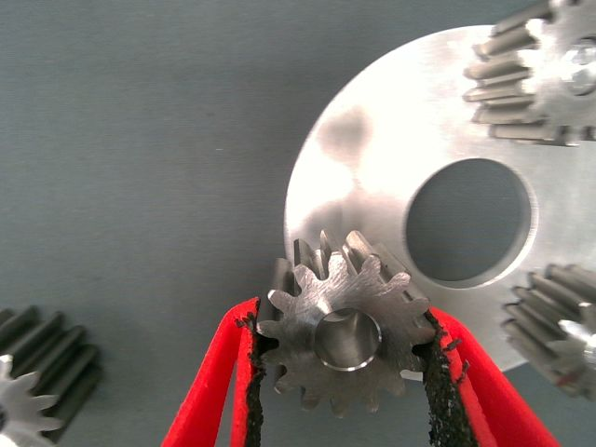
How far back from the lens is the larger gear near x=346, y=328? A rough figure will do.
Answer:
0.09 m
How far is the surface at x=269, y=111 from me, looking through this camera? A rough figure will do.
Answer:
0.13 m
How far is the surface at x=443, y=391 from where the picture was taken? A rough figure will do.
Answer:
0.08 m
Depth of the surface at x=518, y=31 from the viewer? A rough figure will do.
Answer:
0.10 m
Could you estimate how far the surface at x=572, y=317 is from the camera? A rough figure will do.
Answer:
0.13 m
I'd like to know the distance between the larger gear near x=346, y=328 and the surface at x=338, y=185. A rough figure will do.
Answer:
0.06 m
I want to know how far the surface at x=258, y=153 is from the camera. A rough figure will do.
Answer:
0.13 m
